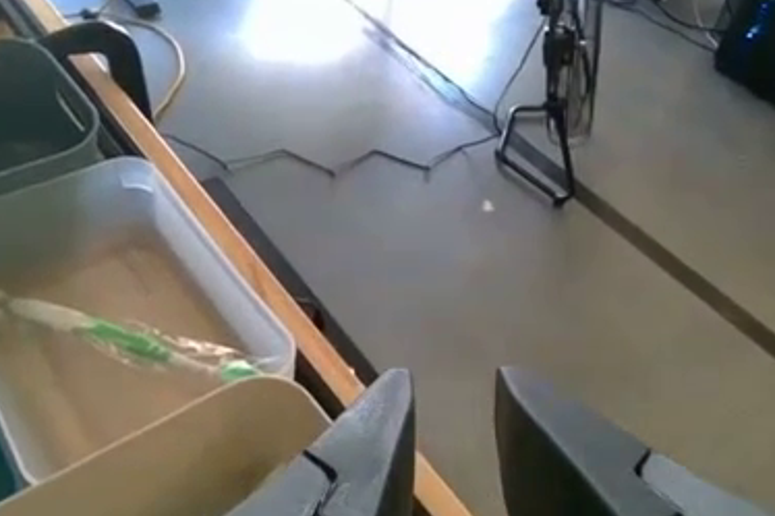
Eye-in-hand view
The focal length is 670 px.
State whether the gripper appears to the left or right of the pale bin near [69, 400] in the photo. right
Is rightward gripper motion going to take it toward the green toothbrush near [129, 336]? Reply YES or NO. NO
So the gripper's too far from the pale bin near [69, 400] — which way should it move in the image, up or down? down
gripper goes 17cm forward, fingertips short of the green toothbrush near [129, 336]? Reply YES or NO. YES
